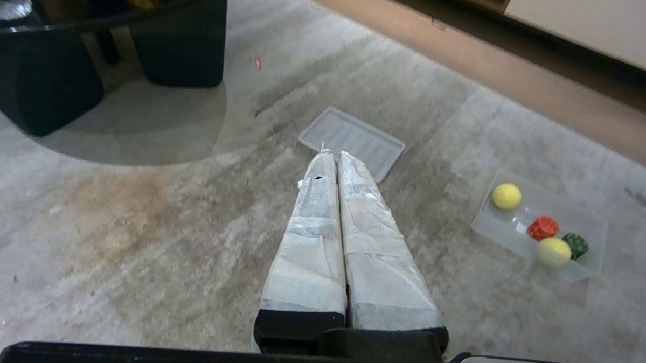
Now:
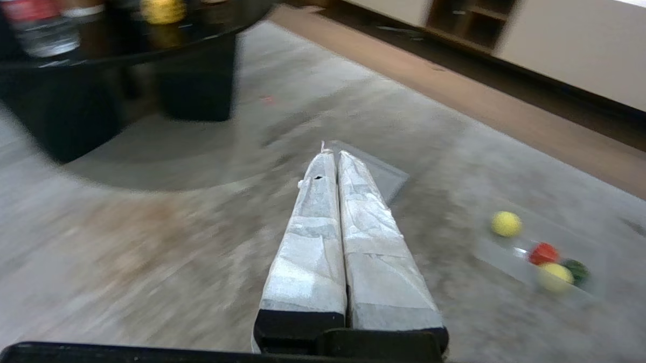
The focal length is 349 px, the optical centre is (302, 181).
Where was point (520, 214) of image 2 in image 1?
[521, 186]
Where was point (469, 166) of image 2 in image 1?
[470, 134]
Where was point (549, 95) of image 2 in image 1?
[558, 55]
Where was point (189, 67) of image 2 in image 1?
[172, 28]
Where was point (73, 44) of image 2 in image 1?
[29, 4]
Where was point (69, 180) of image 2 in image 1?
[49, 154]
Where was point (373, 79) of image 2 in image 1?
[373, 39]
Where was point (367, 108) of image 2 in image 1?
[365, 71]
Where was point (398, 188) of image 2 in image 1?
[395, 159]
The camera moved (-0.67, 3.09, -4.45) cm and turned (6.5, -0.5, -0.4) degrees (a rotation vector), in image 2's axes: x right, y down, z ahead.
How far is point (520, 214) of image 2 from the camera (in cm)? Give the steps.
Match in image 1: (521, 186)
Lens distortion: small
Corrected for the turn = (521, 186) rotated by (-6.5, 0.5, 0.4) degrees = (527, 228)
Parallax in y = 228 - 214 = 14 px
Pixels from centre = 228 - 181 = 47 px
Depth = (focal length * move down - pixels from centre * move ahead) / parallax = (349 * 3.09 - 47 * (-4.45)) / 14 = (1078.41 - (-209.15)) / 14 = 1287.56 / 14 = 92.0 cm
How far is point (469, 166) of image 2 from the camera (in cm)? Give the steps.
Match in image 1: (470, 134)
Lens distortion: small
Corrected for the turn = (470, 134) rotated by (-6.5, 0.5, 0.4) degrees = (472, 175)
Parallax in y = 175 - 166 = 9 px, too small to triangulate
Depth by eye ≈ 114.4 cm
